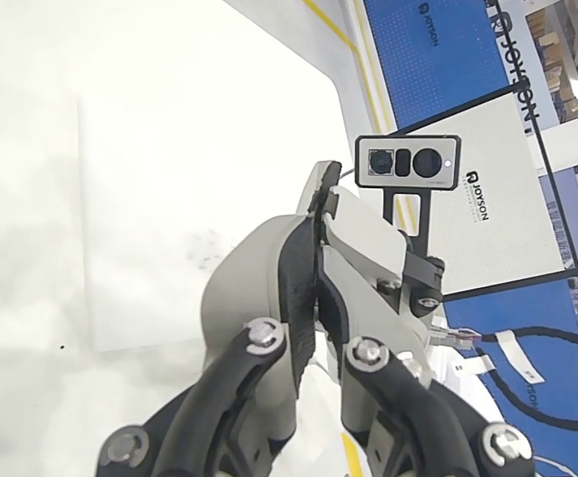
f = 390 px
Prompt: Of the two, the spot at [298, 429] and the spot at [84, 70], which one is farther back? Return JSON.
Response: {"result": "spot at [298, 429]"}

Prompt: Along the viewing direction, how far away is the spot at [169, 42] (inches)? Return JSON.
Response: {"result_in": 16.2}

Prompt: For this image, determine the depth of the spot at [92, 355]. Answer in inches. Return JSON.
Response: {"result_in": 11.1}

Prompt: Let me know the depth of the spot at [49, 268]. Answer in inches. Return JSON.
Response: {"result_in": 10.6}

